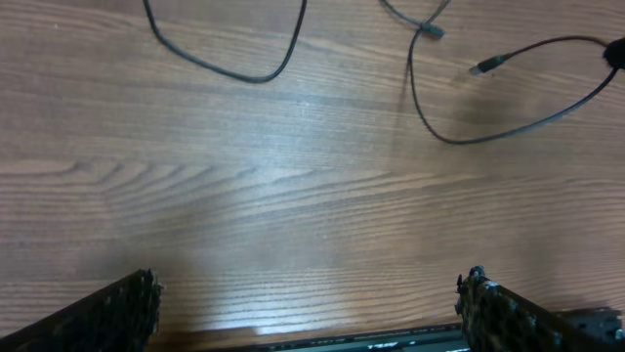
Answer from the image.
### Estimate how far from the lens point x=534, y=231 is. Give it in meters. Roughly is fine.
0.47 m

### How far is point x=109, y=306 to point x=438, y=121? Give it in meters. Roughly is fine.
0.44 m

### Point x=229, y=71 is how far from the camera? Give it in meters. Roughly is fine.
0.36 m

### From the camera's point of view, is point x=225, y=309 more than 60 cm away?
No

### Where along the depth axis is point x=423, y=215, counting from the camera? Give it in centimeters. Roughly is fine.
43 cm

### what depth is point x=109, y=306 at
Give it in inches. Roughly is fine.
3 in

